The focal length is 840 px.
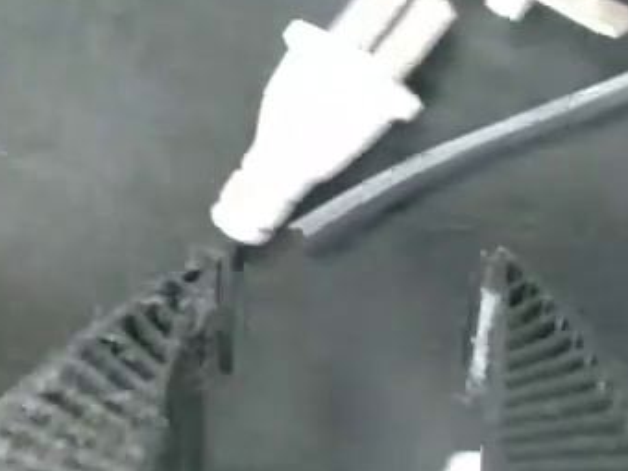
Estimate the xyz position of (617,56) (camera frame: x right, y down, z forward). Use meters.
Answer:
(0.051, -0.030, 0.141)

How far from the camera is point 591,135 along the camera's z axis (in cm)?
14.5

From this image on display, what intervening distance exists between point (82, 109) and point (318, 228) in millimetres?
54

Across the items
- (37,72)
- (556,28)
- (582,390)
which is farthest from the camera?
(37,72)

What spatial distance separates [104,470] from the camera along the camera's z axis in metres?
0.089

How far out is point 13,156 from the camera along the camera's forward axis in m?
0.171

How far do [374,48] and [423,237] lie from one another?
0.116 feet

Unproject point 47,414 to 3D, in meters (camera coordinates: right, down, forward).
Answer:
(-0.030, 0.020, 0.094)

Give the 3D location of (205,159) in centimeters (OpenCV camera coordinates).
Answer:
(-2.1, -1.5, 16.1)

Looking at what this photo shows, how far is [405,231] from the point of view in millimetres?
154

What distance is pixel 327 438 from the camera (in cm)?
16.4

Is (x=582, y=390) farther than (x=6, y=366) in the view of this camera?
No

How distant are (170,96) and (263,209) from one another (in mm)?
30

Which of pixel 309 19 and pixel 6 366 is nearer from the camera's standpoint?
pixel 309 19

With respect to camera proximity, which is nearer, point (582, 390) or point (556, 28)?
point (582, 390)

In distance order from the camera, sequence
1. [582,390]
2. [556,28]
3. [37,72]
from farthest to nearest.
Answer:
[37,72]
[556,28]
[582,390]

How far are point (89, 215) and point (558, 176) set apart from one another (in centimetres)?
9.1

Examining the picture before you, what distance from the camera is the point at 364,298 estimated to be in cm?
15.8

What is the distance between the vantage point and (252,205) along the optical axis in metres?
0.153

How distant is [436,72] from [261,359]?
6.4cm

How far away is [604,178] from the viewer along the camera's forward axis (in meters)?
0.145

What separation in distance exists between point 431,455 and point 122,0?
0.105 m

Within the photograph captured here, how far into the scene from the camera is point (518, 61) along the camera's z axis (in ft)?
0.476
